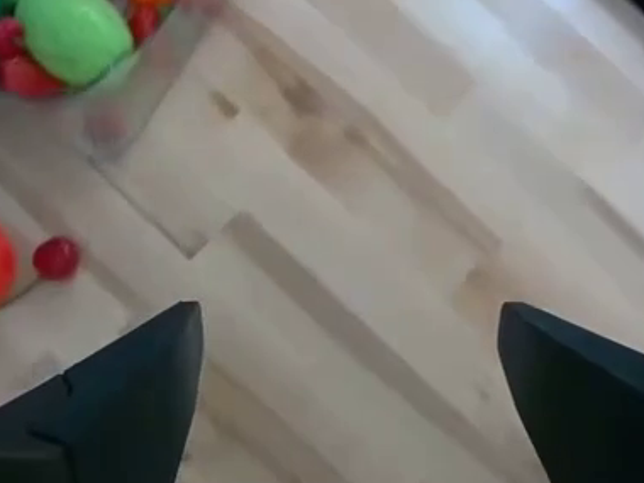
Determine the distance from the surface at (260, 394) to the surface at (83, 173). 162 millimeters.
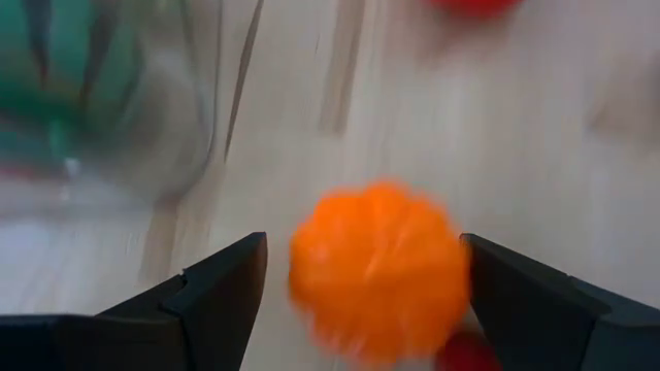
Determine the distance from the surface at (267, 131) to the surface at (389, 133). 47 millimeters.
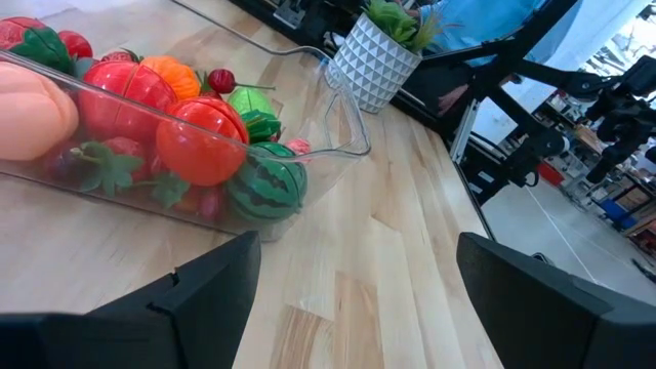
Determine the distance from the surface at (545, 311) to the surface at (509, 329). 15 millimeters.
